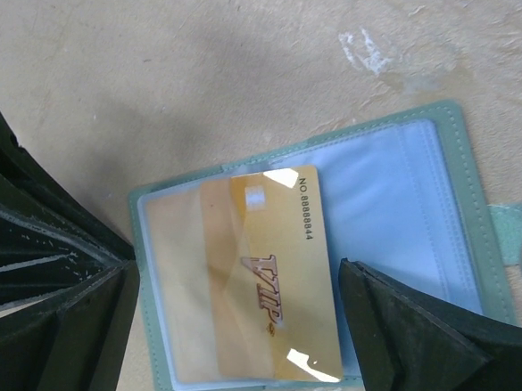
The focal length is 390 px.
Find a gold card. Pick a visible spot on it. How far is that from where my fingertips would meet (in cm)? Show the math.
Where the fingertips would meet: at (237, 281), depth ≈ 14.6 cm
Gold card: at (267, 258), depth ≈ 16.9 cm
Ahead = object depth − fingertip depth = 16.9 − 14.6 = 2.3 cm
Right of the fingertips ≈ 1.2 cm
Down from the fingertips ≈ -0.4 cm
Distance = √(ahead² + right² + down²) = √(2.3² + 1.2² + (-0.4)²) = 2.6 cm
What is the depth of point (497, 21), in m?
0.142
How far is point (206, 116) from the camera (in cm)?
19.1
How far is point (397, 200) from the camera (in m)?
0.155
